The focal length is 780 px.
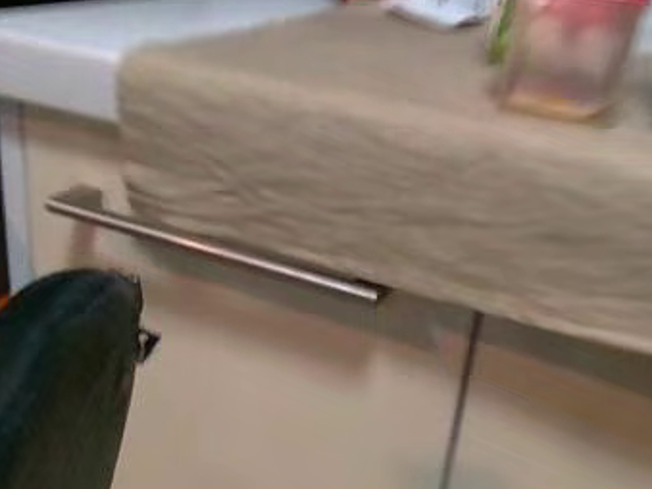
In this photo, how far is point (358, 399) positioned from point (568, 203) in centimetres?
15.1

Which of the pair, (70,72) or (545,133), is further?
(70,72)

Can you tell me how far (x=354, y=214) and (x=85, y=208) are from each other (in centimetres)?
15.3

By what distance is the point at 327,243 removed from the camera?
32.0 centimetres

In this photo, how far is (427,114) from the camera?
0.291 metres

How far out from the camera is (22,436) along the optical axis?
66mm

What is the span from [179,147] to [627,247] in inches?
7.39

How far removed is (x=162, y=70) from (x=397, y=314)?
0.146 meters

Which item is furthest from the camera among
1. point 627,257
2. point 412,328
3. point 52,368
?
point 412,328

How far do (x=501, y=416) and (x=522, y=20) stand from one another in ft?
0.546

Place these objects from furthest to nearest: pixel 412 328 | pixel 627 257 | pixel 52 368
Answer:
pixel 412 328
pixel 627 257
pixel 52 368

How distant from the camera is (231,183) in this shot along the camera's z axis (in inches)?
13.13

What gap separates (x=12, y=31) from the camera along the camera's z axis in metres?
0.392

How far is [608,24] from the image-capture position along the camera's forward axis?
291mm

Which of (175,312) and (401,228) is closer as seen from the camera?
(401,228)

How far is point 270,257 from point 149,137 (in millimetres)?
76

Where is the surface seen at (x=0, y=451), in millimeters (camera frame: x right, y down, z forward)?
(-26, 16, 63)

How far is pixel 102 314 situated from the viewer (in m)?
0.087

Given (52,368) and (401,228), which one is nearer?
(52,368)

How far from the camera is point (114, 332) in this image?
9.1 cm

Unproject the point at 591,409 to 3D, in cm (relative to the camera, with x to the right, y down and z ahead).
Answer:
(10.7, 6.6, 31.2)

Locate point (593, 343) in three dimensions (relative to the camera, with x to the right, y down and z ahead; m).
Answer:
(0.105, 0.039, 0.303)

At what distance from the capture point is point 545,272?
0.911 ft
